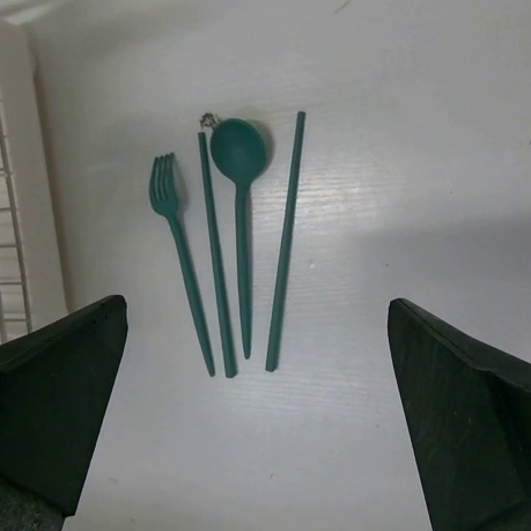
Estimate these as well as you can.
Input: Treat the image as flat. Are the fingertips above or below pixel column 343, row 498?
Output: above
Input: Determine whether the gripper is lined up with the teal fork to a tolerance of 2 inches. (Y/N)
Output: N
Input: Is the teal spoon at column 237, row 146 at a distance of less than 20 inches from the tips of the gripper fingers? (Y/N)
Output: Y
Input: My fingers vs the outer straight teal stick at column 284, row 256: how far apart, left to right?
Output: 0.5 inches right
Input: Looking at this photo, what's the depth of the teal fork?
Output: about 13.6 inches
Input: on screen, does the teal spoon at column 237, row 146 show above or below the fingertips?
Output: above
